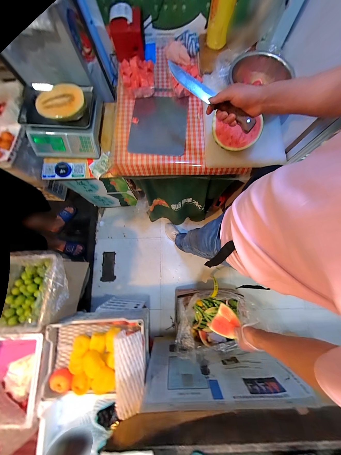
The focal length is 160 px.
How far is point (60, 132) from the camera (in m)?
0.747
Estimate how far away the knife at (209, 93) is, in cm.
44.2
